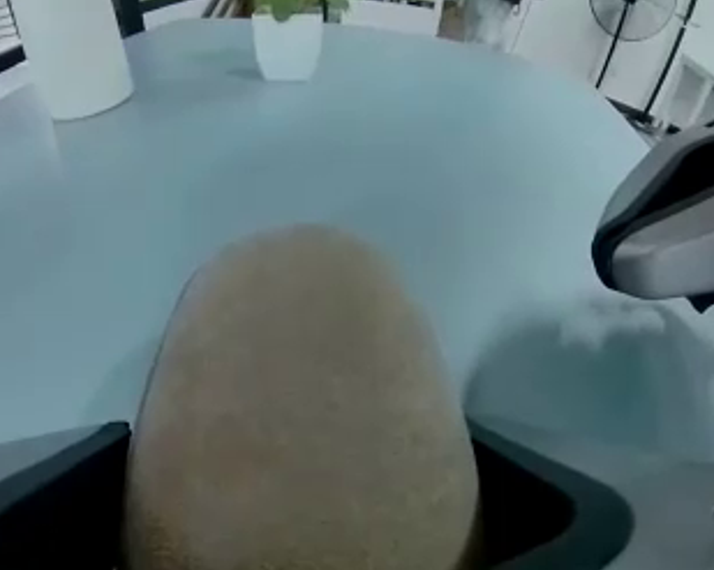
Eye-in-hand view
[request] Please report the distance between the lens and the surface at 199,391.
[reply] The distance between the lens and the surface at 199,391 is 6.4 cm.
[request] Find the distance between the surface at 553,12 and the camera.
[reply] The surface at 553,12 lies at roughly 262.5 cm from the camera.
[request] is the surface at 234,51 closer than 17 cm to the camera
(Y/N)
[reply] N
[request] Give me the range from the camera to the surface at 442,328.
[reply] In camera coordinates, the surface at 442,328 has a depth of 15.3 cm.
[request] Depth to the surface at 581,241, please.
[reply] The surface at 581,241 lies at roughly 20.5 cm from the camera.
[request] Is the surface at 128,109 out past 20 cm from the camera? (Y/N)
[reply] Y
